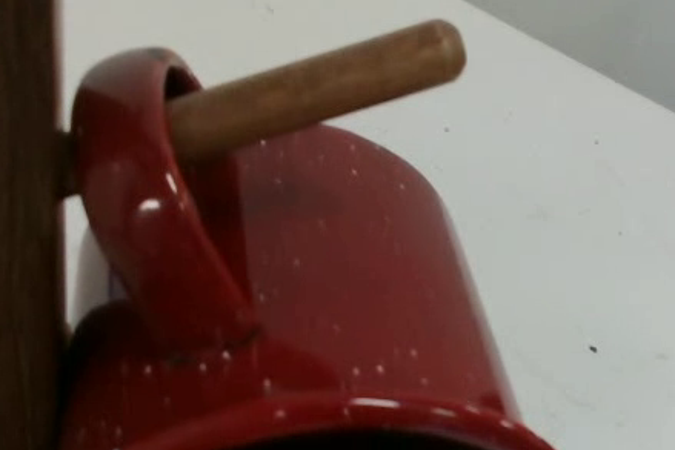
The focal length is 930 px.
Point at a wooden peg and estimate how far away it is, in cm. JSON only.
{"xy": [312, 91], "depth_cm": 13.6}
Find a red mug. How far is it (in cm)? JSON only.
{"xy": [334, 358], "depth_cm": 14.1}
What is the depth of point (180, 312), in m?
0.140
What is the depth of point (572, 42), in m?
0.901
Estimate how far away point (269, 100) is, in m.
0.137
